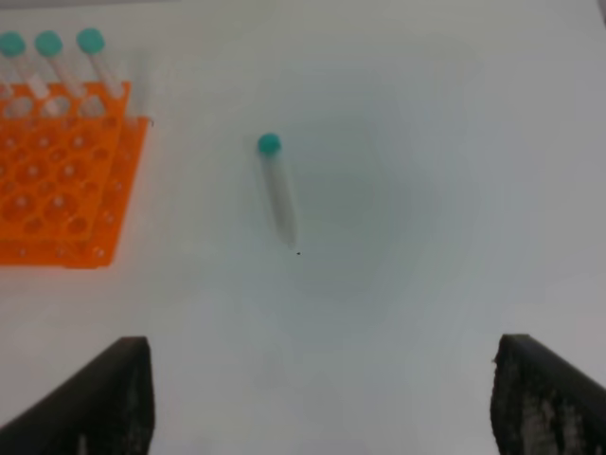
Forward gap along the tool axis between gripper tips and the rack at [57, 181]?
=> Around 34.9 cm to go.
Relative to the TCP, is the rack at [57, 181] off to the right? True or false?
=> false
